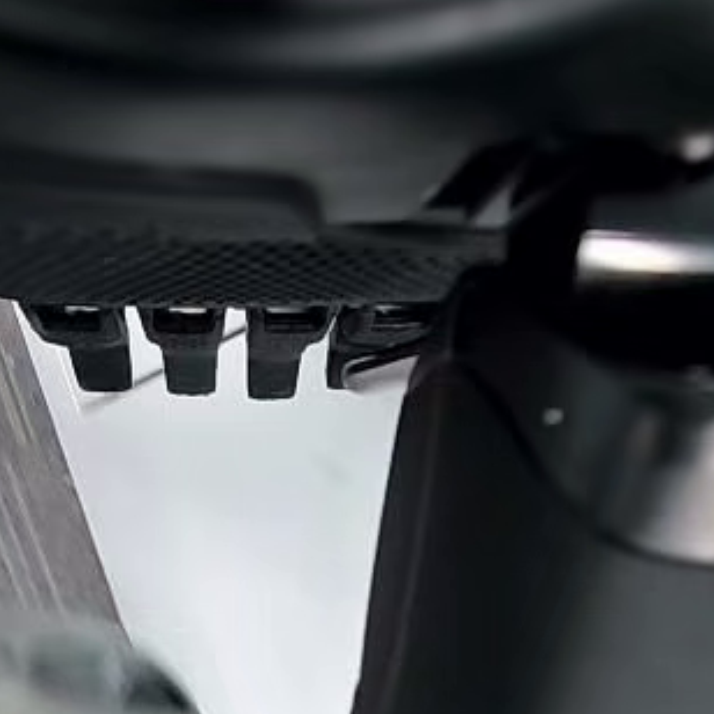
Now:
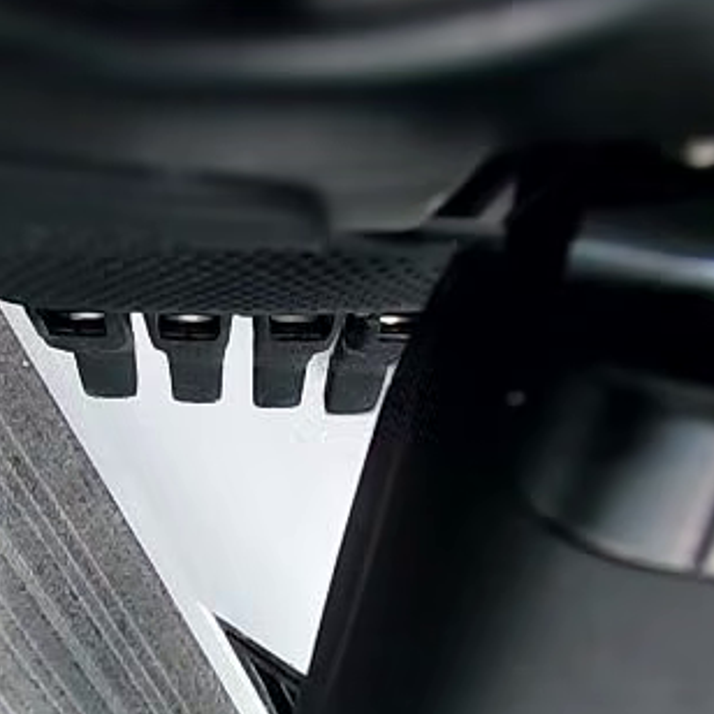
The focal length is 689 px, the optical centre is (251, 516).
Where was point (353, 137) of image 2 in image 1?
on the gripper
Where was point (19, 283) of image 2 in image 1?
on the gripper
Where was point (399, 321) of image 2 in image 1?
on the gripper
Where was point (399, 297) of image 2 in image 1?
on the gripper
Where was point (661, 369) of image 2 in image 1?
on the gripper
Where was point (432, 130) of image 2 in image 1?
on the gripper
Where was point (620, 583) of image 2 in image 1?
on the gripper
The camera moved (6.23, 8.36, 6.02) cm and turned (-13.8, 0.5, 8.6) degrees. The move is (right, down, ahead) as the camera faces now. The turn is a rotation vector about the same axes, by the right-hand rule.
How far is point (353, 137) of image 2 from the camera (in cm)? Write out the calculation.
Same point in image 1: it moves with the camera, so can't triangulate
Depth by eye ≈ 4.5 cm
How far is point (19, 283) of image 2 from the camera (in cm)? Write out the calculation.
Same point in image 1: it moves with the camera, so can't triangulate
Depth by eye ≈ 7.9 cm
